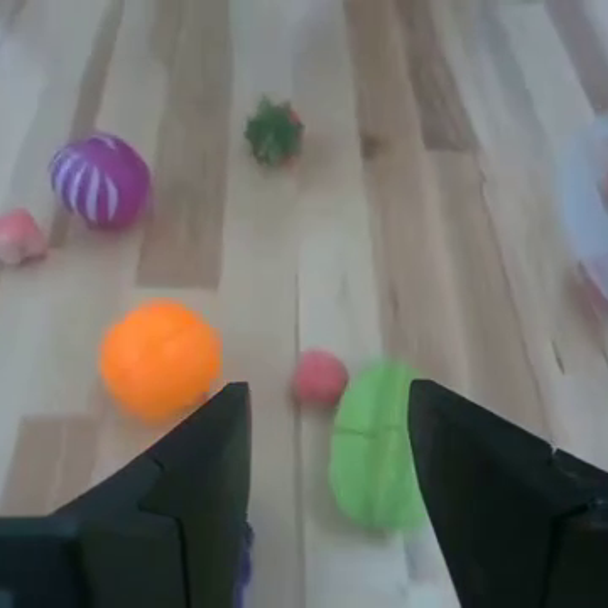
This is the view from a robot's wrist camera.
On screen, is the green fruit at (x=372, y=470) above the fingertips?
no
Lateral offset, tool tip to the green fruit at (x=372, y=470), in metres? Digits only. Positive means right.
0.026
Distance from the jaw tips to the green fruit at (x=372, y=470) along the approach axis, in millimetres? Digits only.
85
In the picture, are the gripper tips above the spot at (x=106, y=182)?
no
